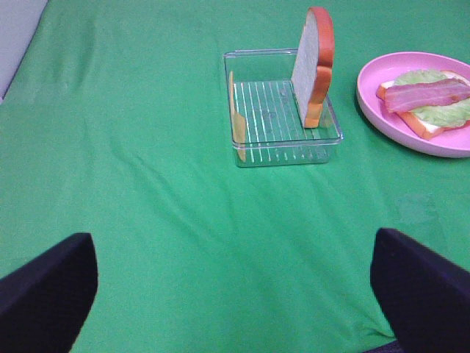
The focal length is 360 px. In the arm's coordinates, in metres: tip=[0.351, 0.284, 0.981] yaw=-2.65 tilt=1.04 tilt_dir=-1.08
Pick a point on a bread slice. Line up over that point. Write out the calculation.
Bread slice: pixel (311, 79)
Going straight down, the gripper lands: below the image
Gap right in the image: about 0.103 m
Gap up in the image: about 0.315 m
Image right, in the arm's axes = (cos(yaw), sin(yaw)) = (cos(-2.65), sin(-2.65)) = (-0.882, -0.472)
Image up, in the arm's axes = (-sin(yaw), cos(yaw)) = (0.472, -0.882)
Move = gap right * image right + gap up * image up = 0.103 * (-0.882, -0.472) + 0.315 * (0.472, -0.882) = (0.058, -0.326) m
New position = tip + move = (0.351, 0.284) + (0.058, -0.326) = (0.409, -0.042) m
Length of the move = sqrt(0.058^2 + (-0.326)^2) = 0.331 m
Lined up before the move (within 0.02 m)? 0.331 >= 0.02, so no
